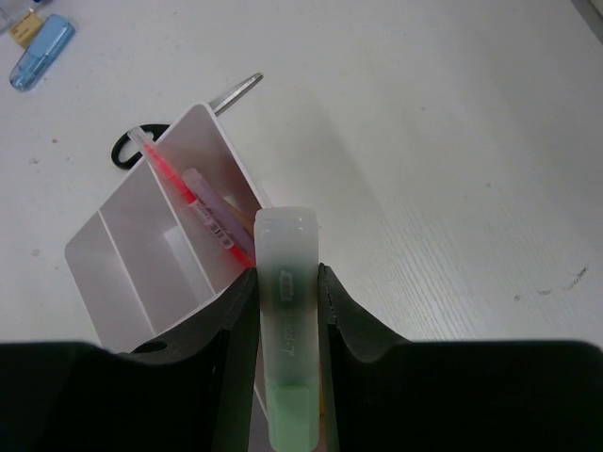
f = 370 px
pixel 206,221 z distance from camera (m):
0.237
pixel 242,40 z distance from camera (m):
0.355
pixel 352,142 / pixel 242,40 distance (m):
0.150
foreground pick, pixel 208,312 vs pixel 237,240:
pixel 208,312
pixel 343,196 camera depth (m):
0.319
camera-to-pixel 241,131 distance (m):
0.339
